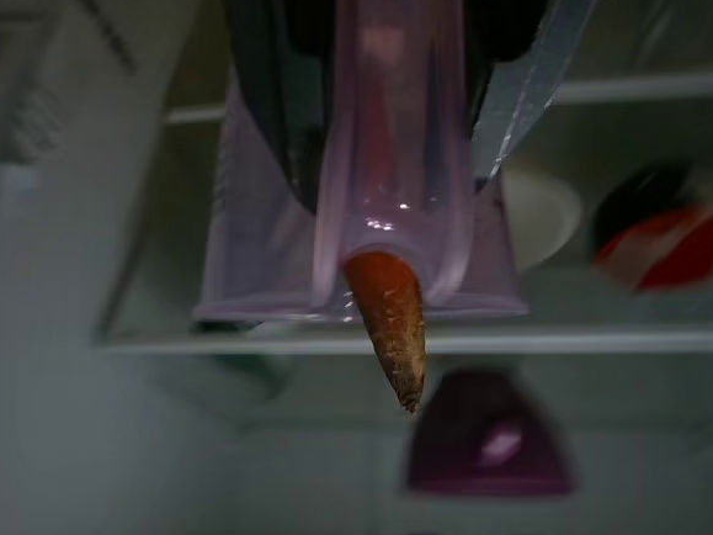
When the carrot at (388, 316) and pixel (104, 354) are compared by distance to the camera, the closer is the carrot at (388, 316).
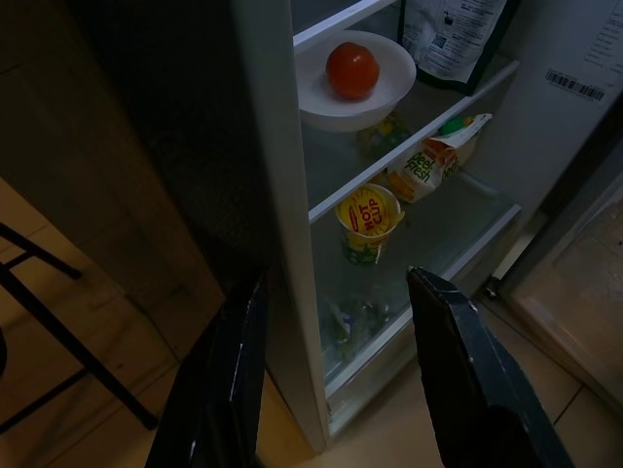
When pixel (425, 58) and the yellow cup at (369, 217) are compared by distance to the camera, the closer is pixel (425, 58).
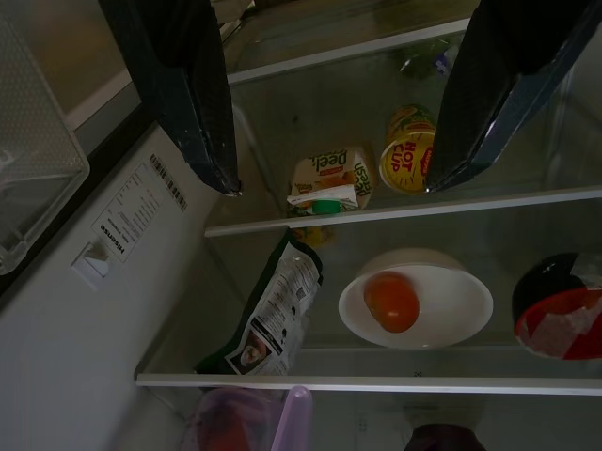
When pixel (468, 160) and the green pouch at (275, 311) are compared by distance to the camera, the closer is pixel (468, 160).
